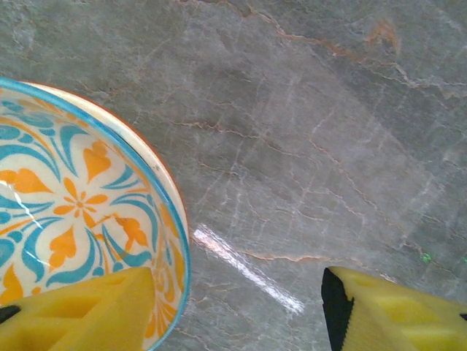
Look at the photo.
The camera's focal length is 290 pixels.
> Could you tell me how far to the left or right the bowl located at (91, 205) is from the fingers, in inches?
Left: 2.8 inches.
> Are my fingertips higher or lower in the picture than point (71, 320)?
Higher.
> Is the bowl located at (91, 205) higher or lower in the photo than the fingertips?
Higher.
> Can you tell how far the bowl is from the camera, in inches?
5.6 inches.
